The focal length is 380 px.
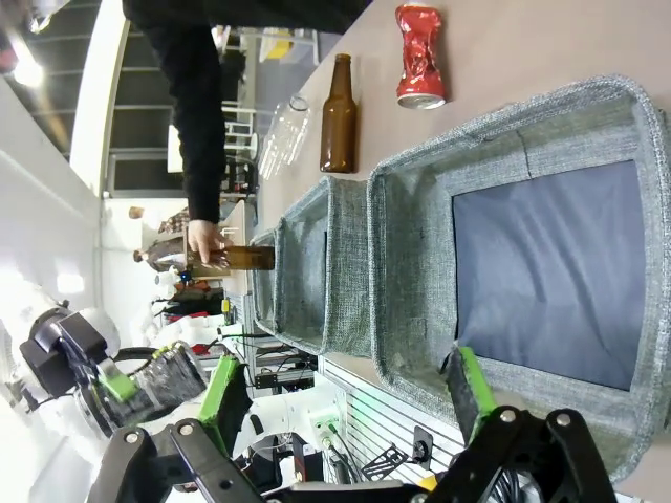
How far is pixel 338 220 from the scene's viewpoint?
434 millimetres

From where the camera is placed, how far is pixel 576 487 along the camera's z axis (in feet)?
0.212

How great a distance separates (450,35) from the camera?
0.361 m

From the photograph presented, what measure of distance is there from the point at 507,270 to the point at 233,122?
18.047ft

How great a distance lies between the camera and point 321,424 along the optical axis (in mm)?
969

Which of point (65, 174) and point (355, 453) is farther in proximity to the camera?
point (65, 174)

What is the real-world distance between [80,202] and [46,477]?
123.57 inches

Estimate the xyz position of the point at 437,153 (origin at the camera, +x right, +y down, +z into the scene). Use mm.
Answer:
(83, -86, 295)

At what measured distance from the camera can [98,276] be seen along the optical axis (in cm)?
443.0

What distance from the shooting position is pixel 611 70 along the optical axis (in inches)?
7.91

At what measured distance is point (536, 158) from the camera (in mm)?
270

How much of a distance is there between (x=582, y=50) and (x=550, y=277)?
0.603ft

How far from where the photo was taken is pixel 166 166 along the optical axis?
17.023ft

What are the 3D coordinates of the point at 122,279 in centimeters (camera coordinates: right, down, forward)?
(-301.9, 28.8, 480.8)

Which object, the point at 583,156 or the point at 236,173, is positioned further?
the point at 236,173

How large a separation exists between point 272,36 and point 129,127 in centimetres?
312.5

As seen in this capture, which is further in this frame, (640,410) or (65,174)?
(65,174)

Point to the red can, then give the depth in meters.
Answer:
(419, 43), 0.360 meters
